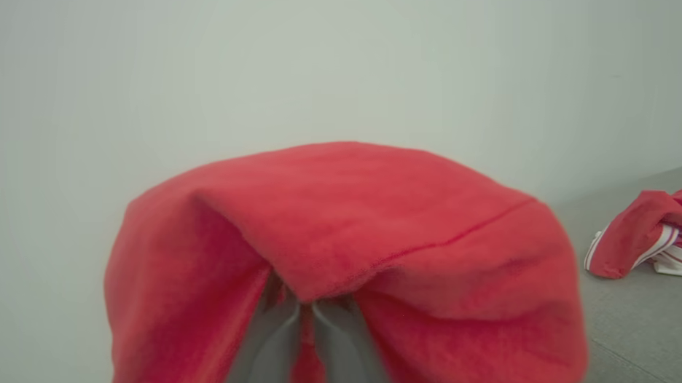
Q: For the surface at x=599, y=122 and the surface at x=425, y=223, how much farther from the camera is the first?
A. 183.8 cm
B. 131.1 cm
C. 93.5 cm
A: C.
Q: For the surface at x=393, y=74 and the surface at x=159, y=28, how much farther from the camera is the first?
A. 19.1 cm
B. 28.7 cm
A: A.
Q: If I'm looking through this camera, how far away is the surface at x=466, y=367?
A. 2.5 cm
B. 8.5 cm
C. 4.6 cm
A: B.
